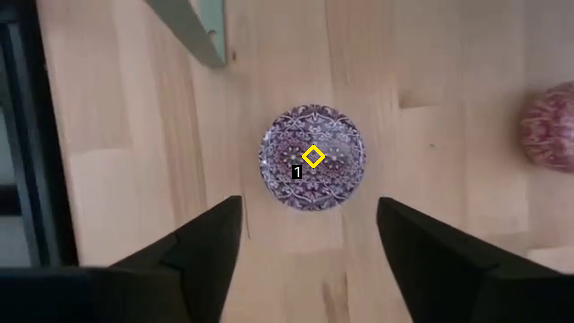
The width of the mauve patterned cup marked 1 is 6.0 centimeters.
